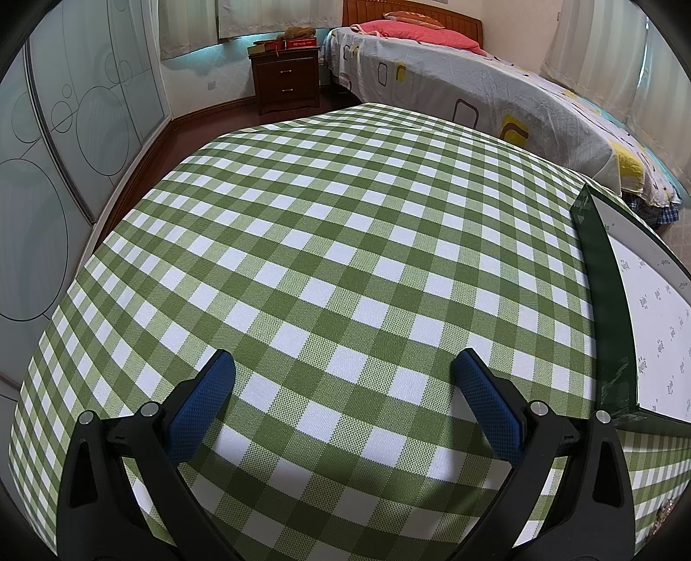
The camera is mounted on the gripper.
Which sits closer to the camera, the surface at (190, 118) or the surface at (241, 414), in this frame? Answer in a sentence.
The surface at (241, 414) is nearer.
Quick one: the surface at (445, 61) nearer the lens than the surface at (309, 74)?
yes
Need to know the nearer one: the surface at (271, 100) or the surface at (435, 113). Answer in a sentence.
The surface at (435, 113) is closest.
